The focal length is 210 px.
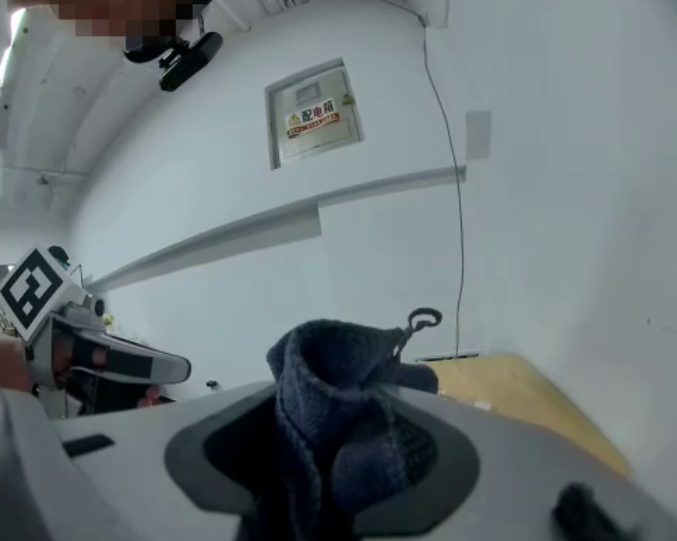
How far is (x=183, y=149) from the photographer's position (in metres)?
1.172

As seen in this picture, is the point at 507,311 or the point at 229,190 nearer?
the point at 507,311

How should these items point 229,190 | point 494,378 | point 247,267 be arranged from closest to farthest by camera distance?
point 494,378, point 229,190, point 247,267

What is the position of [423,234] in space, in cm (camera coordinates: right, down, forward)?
(36.4, -15.3, 87.1)

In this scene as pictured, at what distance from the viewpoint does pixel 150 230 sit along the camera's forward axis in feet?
4.203

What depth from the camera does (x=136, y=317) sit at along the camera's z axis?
1651mm

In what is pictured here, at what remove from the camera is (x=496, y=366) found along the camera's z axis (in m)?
0.615

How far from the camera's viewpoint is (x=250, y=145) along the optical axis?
1017mm

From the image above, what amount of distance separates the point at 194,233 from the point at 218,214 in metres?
0.235

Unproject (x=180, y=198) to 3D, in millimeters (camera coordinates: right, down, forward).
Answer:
(-1059, -503, 1174)

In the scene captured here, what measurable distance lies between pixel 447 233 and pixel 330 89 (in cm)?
94.5

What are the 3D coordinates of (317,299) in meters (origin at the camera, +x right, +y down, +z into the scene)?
(-0.111, 0.153, 1.109)

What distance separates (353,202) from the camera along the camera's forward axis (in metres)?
0.935

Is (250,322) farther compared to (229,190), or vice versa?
(250,322)

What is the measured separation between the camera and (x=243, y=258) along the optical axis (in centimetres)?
122.8

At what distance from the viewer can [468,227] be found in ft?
2.688

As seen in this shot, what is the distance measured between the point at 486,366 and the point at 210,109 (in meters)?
2.078

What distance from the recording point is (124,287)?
5.564 feet

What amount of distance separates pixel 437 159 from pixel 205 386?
7.087ft

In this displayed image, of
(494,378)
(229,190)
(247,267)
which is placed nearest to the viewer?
(494,378)

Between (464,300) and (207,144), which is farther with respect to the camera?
(207,144)

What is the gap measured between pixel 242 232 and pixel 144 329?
1672 mm

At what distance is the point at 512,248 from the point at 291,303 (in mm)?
1074
